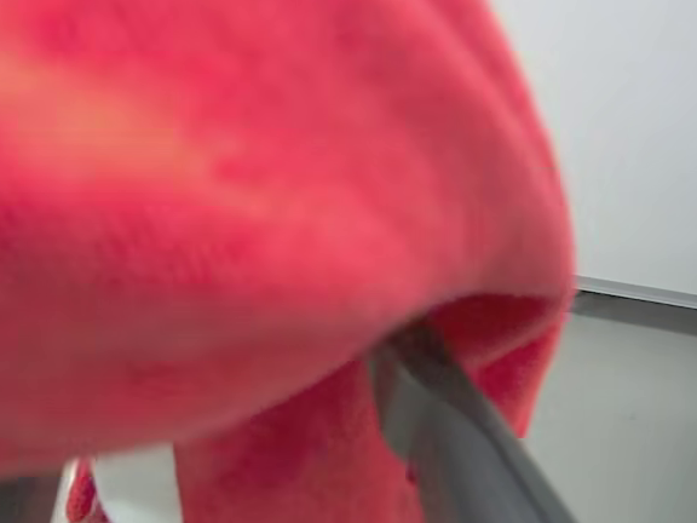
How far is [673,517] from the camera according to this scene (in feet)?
1.986

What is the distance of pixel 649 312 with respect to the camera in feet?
2.651

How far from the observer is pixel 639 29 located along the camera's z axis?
0.554 metres

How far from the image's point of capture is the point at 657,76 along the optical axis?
0.576 m

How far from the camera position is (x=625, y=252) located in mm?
704

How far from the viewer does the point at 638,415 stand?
0.692 m

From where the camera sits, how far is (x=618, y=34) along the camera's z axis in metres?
0.560
